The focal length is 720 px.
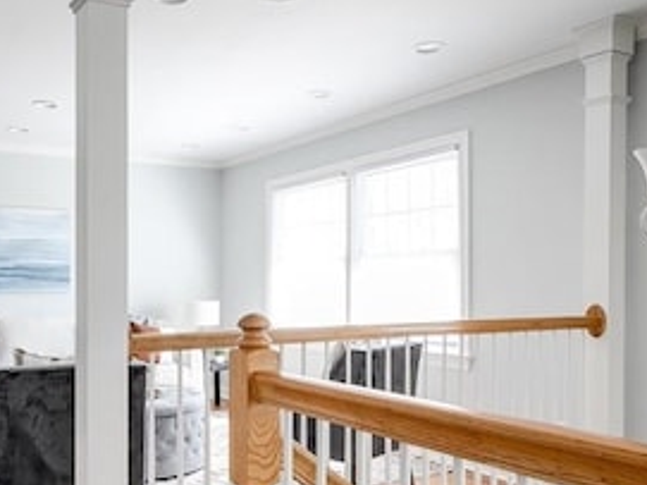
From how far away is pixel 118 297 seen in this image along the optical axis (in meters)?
2.16

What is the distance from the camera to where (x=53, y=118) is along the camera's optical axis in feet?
17.1

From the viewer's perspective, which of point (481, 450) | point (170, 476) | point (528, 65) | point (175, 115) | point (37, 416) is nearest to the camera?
point (481, 450)

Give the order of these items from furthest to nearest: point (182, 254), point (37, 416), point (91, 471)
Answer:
point (182, 254) → point (37, 416) → point (91, 471)

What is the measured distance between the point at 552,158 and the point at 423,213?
3.43 feet

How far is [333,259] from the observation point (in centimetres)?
576

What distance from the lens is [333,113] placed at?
5.38 metres

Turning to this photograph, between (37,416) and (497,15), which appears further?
(497,15)

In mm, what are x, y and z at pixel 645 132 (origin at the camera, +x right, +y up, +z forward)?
(1546, 519, 3793)

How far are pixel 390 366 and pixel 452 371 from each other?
4.49 feet

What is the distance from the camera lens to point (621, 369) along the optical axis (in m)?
3.73

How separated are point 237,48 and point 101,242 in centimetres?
208

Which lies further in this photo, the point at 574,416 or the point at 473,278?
the point at 473,278

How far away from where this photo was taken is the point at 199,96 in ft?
15.8

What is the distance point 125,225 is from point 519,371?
90.7 inches

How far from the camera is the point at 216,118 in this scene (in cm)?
542

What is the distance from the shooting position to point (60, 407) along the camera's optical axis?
276 cm

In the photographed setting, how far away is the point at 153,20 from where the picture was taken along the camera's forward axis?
345 cm

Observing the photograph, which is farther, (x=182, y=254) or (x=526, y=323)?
(x=182, y=254)

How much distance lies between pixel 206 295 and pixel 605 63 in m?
4.41

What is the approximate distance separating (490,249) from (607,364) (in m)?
1.04

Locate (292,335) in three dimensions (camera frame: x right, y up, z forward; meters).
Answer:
(-0.13, -0.36, 2.71)

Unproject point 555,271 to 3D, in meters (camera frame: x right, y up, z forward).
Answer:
(1.24, -0.17, 4.13)
